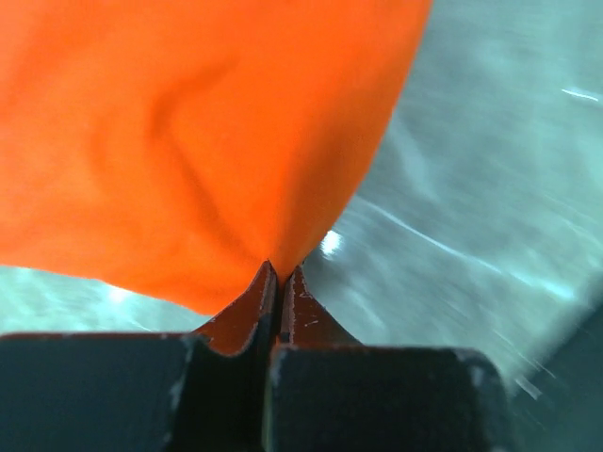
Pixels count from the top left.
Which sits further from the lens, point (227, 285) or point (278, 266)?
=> My answer is point (227, 285).
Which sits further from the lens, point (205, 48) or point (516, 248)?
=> My answer is point (516, 248).
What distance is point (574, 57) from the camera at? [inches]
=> Estimated at 6.3 inches.
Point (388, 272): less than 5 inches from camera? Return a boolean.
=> False
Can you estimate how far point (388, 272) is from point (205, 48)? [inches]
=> Around 5.1 inches.
